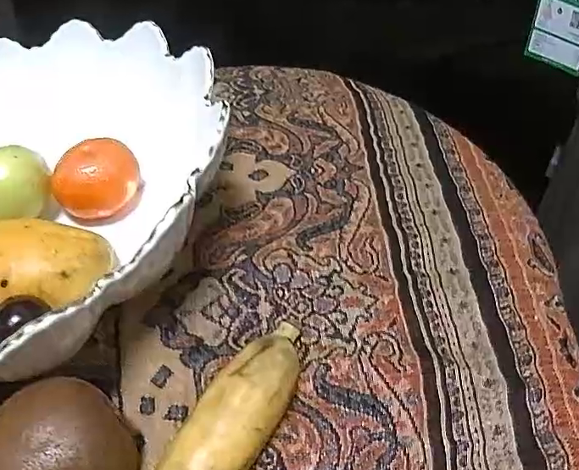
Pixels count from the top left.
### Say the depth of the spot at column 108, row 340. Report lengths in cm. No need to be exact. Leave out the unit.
22

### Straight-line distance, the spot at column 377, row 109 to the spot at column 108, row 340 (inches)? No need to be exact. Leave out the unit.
10

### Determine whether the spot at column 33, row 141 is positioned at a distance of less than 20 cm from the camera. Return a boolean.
False

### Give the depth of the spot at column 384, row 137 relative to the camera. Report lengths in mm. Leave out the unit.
336

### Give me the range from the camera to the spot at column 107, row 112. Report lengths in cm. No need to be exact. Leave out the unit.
31

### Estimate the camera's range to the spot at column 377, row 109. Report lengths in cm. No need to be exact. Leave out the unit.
36

